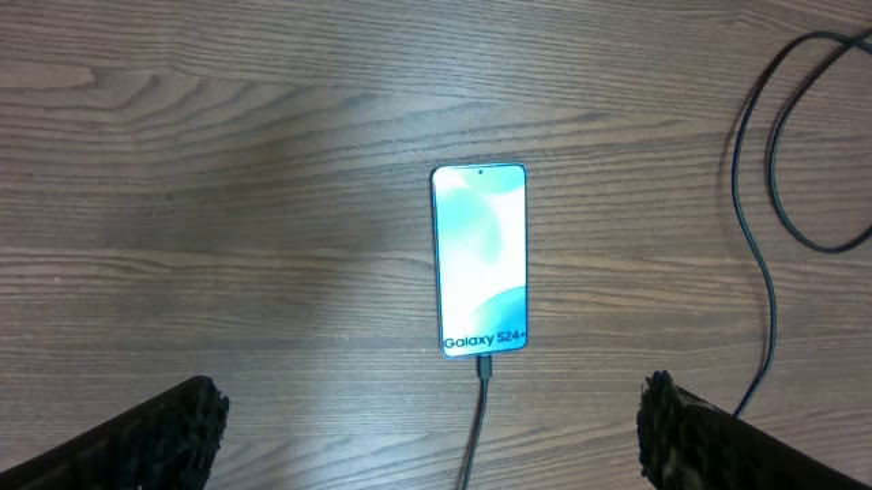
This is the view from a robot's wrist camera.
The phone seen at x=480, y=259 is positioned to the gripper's right.
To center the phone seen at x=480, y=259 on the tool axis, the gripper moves 3.5 cm to the right and 9.5 cm down.
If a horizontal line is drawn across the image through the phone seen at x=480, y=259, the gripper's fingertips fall below it.
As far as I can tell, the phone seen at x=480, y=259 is 35.7 cm from the camera.
